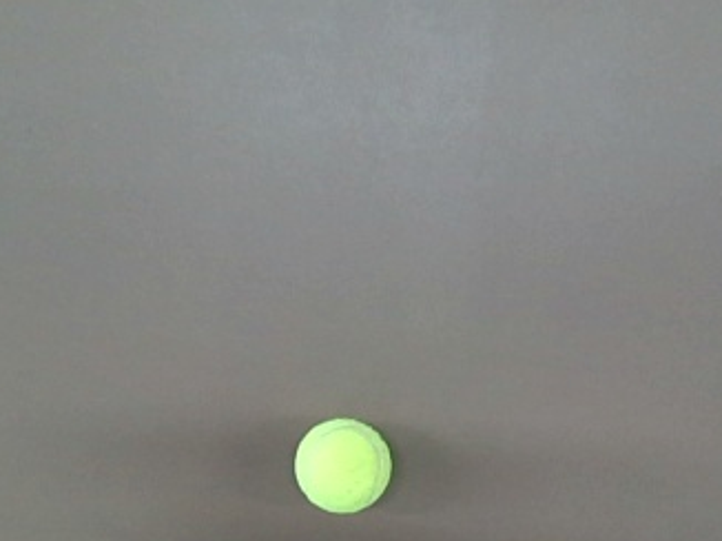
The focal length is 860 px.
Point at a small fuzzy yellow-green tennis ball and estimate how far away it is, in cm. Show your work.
Pixel: (342, 457)
Endpoints: (295, 466), (390, 466)
Size in pixels = 390 − 295 = 95 px
Real size ≈ 6.4 cm
Distance from the camera = focal length × real size ÷ size in pixels = 860 × 6.4 ÷ 95 = 57.9 cm
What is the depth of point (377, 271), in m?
0.602
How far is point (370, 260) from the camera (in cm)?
60.1
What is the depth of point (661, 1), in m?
0.569
